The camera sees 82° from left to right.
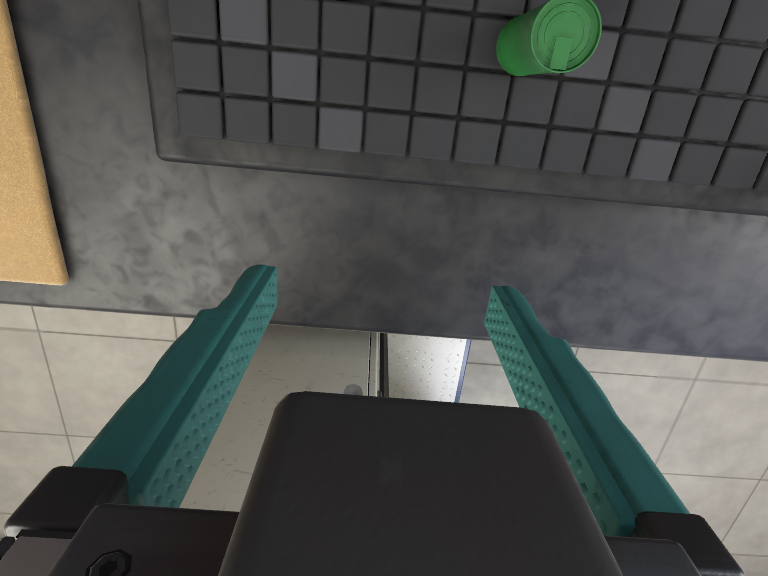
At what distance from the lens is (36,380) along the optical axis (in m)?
1.704

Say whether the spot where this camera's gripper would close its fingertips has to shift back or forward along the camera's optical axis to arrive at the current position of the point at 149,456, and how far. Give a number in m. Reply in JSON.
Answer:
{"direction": "back", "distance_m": 0.090}

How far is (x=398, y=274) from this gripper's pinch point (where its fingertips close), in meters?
0.447

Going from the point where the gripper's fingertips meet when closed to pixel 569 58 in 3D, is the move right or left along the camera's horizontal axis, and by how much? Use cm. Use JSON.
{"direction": "right", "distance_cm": 15.7}

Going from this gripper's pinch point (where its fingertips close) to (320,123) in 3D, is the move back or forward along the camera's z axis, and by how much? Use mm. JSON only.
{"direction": "forward", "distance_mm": 335}

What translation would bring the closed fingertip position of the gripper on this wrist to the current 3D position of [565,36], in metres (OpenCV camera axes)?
(0.150, -0.211, 0.194)

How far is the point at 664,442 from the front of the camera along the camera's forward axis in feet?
6.090

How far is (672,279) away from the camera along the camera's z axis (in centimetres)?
62.1

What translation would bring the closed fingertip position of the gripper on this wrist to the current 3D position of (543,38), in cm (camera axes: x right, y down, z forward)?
(13.2, -21.0, 19.5)

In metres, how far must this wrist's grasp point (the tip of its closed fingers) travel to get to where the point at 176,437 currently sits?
0.097

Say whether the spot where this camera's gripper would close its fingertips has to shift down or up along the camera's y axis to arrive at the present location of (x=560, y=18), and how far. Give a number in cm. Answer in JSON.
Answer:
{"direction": "up", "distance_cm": 22.3}

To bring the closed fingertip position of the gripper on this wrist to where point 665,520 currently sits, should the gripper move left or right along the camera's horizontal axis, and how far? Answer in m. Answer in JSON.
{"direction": "right", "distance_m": 0.048}

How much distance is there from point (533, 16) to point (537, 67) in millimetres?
39

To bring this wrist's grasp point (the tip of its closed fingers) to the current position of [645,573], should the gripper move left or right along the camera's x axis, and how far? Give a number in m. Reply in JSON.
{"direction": "right", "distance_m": 0.034}

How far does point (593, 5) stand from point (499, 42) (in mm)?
120

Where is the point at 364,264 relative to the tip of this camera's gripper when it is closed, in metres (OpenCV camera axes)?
(-0.027, -0.035, 0.440)

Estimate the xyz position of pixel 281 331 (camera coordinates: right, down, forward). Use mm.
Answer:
(-177, 75, 760)

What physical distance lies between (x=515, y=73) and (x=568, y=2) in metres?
0.113

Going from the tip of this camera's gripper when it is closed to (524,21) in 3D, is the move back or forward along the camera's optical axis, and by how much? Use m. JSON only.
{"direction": "forward", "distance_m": 0.219}

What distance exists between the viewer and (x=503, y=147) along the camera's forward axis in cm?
51.6
